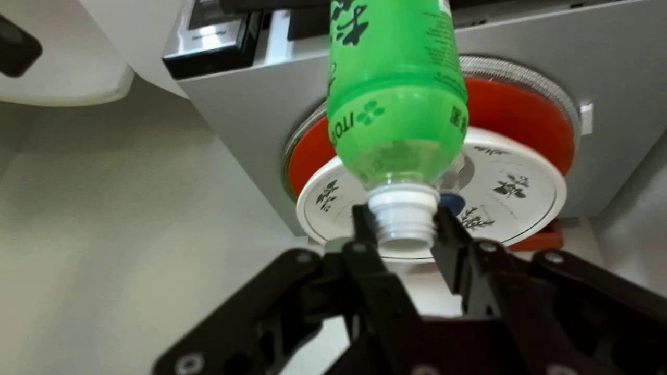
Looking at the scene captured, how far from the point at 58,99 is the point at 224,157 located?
369 millimetres

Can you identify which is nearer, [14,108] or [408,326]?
[408,326]

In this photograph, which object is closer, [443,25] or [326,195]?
[443,25]

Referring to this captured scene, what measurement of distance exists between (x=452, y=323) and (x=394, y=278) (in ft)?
0.059

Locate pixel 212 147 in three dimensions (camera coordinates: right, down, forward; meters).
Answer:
(-0.329, -0.113, 1.024)

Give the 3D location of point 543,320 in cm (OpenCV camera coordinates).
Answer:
(4.7, 3.0, 8.6)

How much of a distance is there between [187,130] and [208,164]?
5.74 inches

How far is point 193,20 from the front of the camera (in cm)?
42.6

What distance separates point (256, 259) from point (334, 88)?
0.730m

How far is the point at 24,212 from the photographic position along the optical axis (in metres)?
0.993

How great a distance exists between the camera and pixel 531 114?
0.424 meters

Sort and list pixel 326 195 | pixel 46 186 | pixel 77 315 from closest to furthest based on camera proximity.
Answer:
1. pixel 326 195
2. pixel 77 315
3. pixel 46 186

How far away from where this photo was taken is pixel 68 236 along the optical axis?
94.1 cm

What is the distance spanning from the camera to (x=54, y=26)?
0.811 meters

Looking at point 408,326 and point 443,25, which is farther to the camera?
point 443,25

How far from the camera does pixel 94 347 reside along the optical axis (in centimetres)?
80.1

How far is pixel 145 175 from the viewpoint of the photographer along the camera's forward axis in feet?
3.298

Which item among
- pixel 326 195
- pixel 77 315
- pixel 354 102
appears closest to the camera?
pixel 354 102

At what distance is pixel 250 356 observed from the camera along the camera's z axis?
8.4 centimetres

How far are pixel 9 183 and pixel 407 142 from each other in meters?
1.284

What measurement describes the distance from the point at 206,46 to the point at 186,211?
2.047ft

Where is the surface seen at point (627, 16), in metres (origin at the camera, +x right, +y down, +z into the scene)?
(0.261, -0.155, 0.342)

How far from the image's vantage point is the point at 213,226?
0.904m
